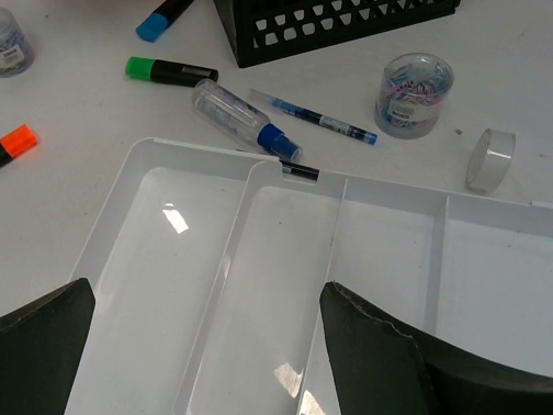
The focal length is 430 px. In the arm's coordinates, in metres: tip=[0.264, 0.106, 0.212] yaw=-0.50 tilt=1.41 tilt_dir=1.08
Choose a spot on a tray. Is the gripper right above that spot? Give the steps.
Tray: pixel (203, 402)
Going straight down, the gripper lands at: (237, 398)
Error right in the picture: about -0.025 m
Error up in the picture: about -0.002 m
Picture right, in the arm's axes = (cos(yaw), sin(yaw)) = (cos(-0.50), sin(-0.50)) = (0.878, -0.479)
Picture up, in the arm's axes = (-sin(yaw), cos(yaw)) = (0.479, 0.878)
Move = error right * picture right + error up * picture up = -0.025 * (0.878, -0.479) + (-0.002) * (0.479, 0.878) = (-0.023, 0.010) m
Goal = tip + move = (0.264, 0.106) + (-0.023, 0.010) = (0.241, 0.116) m
Distance to move = sqrt((-0.023)^2 + 0.010^2) = 0.025 m
Lined up (within 0.02 m)? 0.025 >= 0.02, so no
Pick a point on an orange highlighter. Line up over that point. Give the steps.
Orange highlighter: pixel (20, 139)
Going straight down, the gripper lands at: (237, 398)
Error right in the picture: about -0.227 m
Error up in the picture: about 0.263 m
Picture right, in the arm's axes = (cos(yaw), sin(yaw)) = (cos(-0.50), sin(-0.50)) = (0.878, -0.479)
Picture up, in the arm's axes = (-sin(yaw), cos(yaw)) = (0.479, 0.878)
Move = error right * picture right + error up * picture up = -0.227 * (0.878, -0.479) + 0.263 * (0.479, 0.878) = (-0.073, 0.340) m
Goal = tip + move = (0.264, 0.106) + (-0.073, 0.340) = (0.191, 0.446) m
Distance to move = sqrt((-0.073)^2 + 0.340^2) = 0.348 m
Lined up before the move (within 0.02 m)? 0.348 >= 0.02, so no
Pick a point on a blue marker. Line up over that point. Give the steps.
Blue marker: pixel (291, 109)
Going straight down, the gripper lands at: (237, 398)
Error right in the picture: about 0.059 m
Error up in the picture: about 0.280 m
Picture right, in the arm's axes = (cos(yaw), sin(yaw)) = (cos(-0.50), sin(-0.50)) = (0.878, -0.479)
Picture up, in the arm's axes = (-sin(yaw), cos(yaw)) = (0.479, 0.878)
Move = error right * picture right + error up * picture up = 0.059 * (0.878, -0.479) + 0.280 * (0.479, 0.878) = (0.186, 0.218) m
Goal = tip + move = (0.264, 0.106) + (0.186, 0.218) = (0.450, 0.324) m
Distance to move = sqrt(0.186^2 + 0.218^2) = 0.287 m
Lined up before the move (within 0.02 m)? 0.287 >= 0.02, so no
